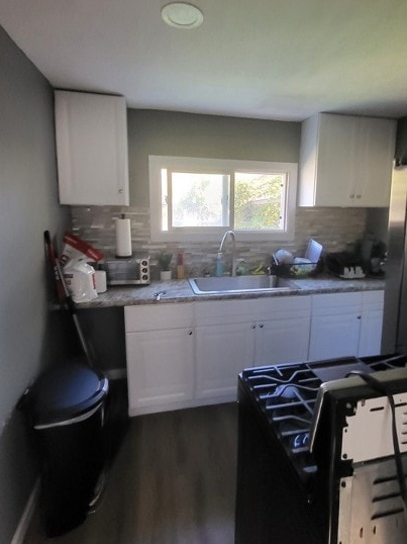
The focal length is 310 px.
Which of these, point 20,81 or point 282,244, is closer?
point 20,81

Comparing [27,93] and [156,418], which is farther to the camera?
[156,418]

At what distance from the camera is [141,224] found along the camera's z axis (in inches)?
104

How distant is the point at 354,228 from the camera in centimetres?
293

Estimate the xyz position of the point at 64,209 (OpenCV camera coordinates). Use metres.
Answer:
(-1.02, -0.47, 2.36)

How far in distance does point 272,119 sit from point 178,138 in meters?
0.84

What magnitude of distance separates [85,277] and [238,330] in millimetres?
1117

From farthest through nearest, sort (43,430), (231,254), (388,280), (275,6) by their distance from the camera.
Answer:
(231,254)
(43,430)
(275,6)
(388,280)

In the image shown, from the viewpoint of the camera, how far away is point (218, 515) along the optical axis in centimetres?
161

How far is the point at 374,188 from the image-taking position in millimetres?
2567

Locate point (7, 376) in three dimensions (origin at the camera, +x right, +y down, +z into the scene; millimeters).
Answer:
(-839, 445, 1435)

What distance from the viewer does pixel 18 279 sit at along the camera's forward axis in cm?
158

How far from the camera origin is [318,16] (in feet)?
3.87

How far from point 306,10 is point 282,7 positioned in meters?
0.10

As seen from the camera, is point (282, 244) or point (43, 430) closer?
point (43, 430)

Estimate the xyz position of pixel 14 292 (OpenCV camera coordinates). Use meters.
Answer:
(-0.88, 0.09, 1.53)

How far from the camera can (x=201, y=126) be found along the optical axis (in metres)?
2.55

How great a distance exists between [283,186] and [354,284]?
109cm

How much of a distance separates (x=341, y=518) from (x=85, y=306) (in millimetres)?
1798

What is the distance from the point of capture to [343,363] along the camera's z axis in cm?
102

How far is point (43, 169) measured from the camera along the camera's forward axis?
6.27ft

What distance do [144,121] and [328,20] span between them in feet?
5.28

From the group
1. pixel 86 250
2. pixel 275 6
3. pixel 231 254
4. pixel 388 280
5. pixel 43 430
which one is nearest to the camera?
pixel 388 280
